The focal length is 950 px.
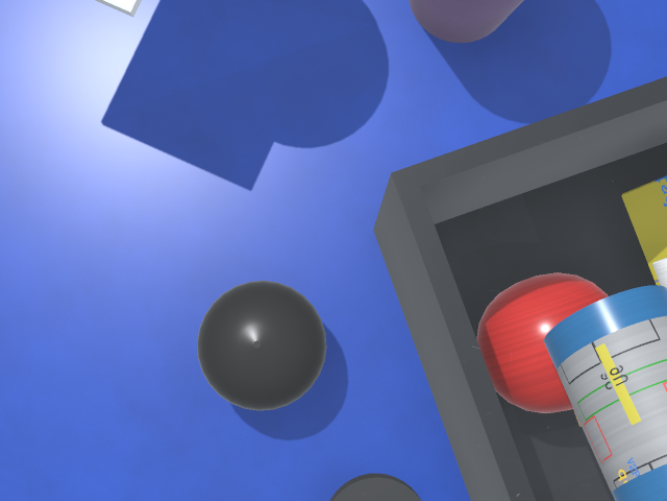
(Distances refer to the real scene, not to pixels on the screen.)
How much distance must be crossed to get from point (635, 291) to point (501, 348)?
8.5 centimetres

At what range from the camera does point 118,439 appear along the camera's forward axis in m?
0.530

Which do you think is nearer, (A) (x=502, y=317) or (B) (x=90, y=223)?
(A) (x=502, y=317)

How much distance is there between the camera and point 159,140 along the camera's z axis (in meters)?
0.549

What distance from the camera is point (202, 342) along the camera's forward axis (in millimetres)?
485

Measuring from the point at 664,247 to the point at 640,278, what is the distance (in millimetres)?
59

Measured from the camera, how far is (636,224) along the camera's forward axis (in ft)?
1.608

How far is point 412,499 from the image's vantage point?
50.8cm

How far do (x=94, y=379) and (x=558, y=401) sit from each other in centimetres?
25.3

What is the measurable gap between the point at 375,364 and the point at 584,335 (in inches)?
6.12

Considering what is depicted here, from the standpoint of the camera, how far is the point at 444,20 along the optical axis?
512 mm

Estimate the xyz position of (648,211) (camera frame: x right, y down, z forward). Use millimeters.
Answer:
(160, -20, 484)

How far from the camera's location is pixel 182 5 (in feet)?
1.830

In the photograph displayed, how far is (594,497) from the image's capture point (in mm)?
524

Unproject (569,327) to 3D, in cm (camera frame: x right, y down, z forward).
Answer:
(10.2, 3.3, 41.2)

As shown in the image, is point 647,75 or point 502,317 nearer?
point 502,317
